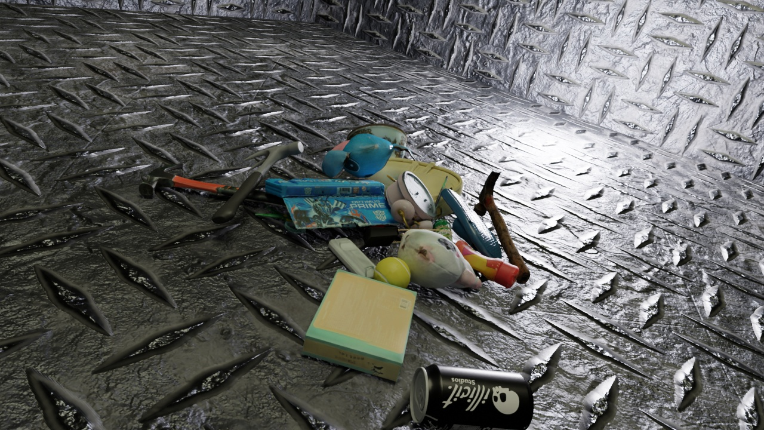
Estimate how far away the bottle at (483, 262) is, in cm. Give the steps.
Opposite edges: (455, 244), (518, 274)
Actual span across the view ≈ 13.9 cm
Span in the image = √((518 − 455)² + (274 − 244)²) = 70 px
Focal length ≈ 550 px
Distance from the camera = focal length × actual span ÷ span in the image = 550 × 13.9 ÷ 70 = 109.2 cm
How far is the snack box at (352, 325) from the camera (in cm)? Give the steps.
Opposite edges: (314, 314), (407, 341)
Actual span across the view ≈ 15.0 cm
Span in the image = √((407 − 314)² + (341 − 314)²) = 97 px
Distance from the camera = focal length × actual span ÷ span in the image = 550 × 15.0 ÷ 97 = 85.1 cm
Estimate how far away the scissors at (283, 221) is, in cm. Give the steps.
Opposite edges: (252, 214), (306, 229)
Actual span across the view ≈ 11.3 cm
Span in the image = √((306 − 252)² + (229 − 214)²) = 56 px
Distance from the camera = focal length × actual span ÷ span in the image = 550 × 11.3 ÷ 56 = 111.0 cm
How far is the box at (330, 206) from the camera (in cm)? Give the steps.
Opposite edges: (265, 191), (384, 188)
Actual span across the view ≈ 24.6 cm
Span in the image = √((384 − 265)² + (191 − 188)²) = 119 px
Distance from the camera = focal length × actual span ÷ span in the image = 550 × 24.6 ÷ 119 = 113.7 cm
